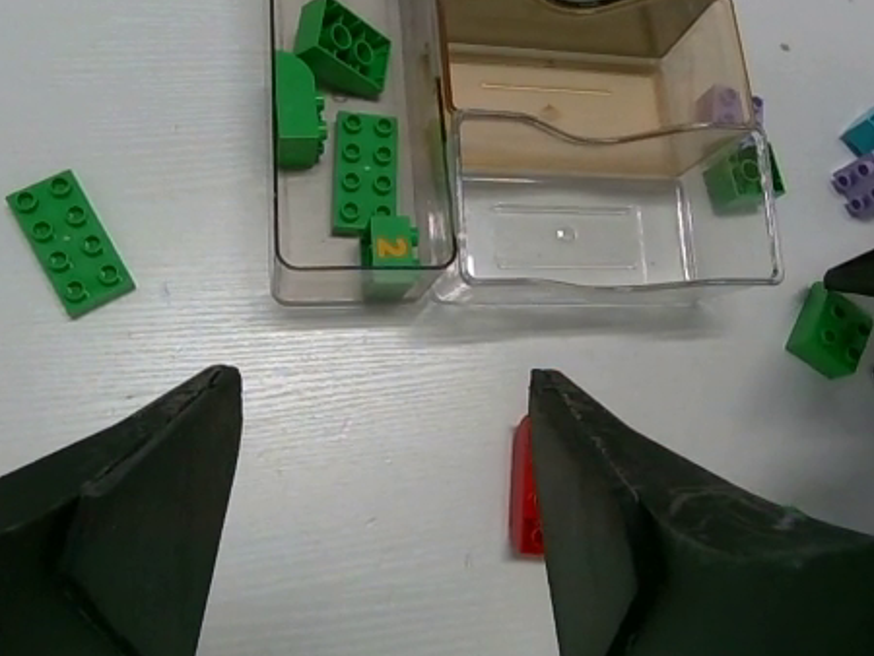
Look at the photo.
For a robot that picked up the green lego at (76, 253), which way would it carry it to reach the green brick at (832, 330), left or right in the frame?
right
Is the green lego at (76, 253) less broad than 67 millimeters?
yes
